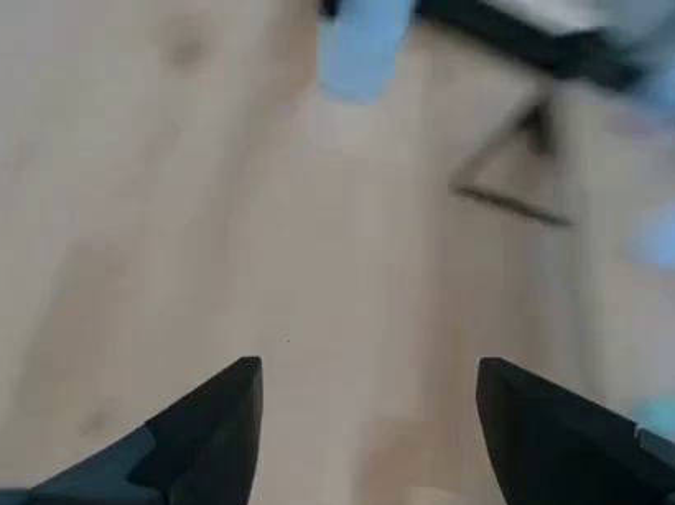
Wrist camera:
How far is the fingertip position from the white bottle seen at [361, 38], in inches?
Around 6 in, I'd say.
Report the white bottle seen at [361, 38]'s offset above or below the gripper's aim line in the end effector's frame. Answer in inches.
Shift 3 in up.
